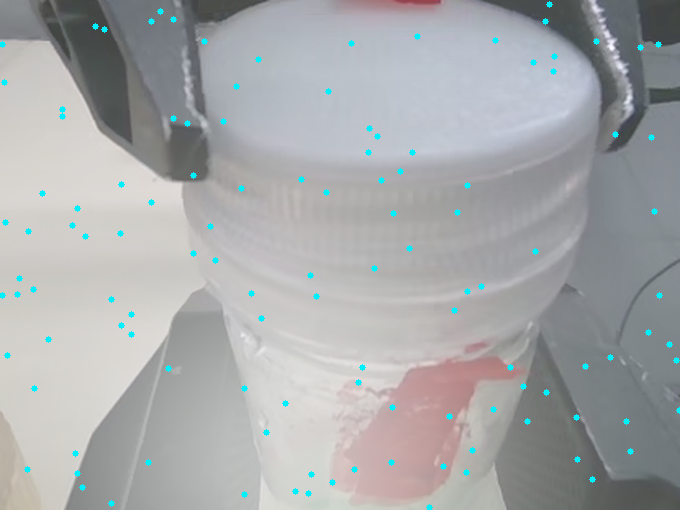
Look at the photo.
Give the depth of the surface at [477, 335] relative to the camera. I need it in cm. 5.4 centimetres
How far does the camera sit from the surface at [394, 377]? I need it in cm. 5.5 centimetres
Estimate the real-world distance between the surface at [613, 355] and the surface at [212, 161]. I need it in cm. 4.4 centimetres
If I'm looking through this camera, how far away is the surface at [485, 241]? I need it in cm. 5.0 centimetres
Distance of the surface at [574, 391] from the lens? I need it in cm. 6.3 centimetres
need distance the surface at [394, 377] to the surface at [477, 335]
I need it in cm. 0.8 centimetres
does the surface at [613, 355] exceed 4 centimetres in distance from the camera yes
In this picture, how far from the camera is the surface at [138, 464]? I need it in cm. 5.8 centimetres
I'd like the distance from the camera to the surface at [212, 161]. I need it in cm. 5.1 centimetres
